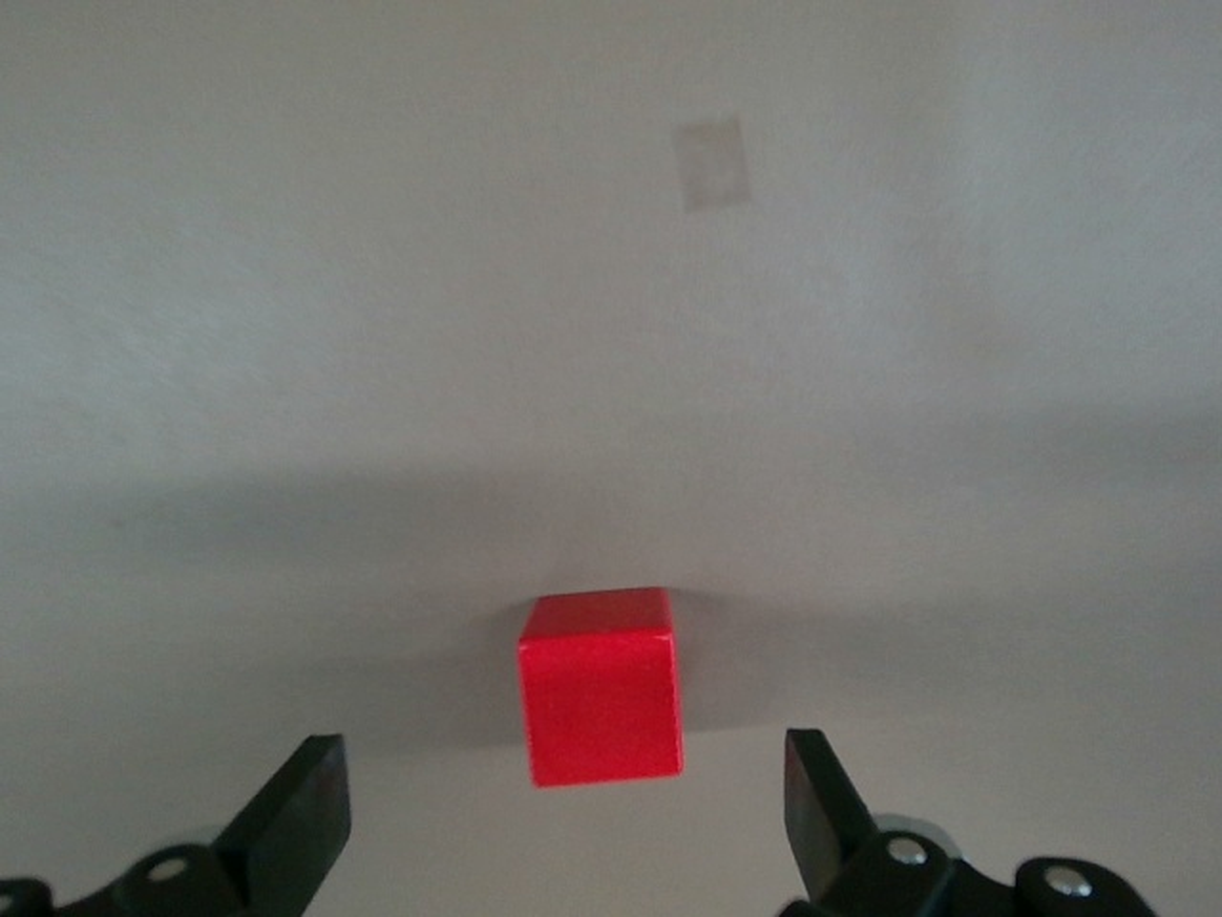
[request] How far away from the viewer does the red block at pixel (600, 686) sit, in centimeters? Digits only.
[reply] 23
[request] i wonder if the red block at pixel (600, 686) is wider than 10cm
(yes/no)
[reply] no
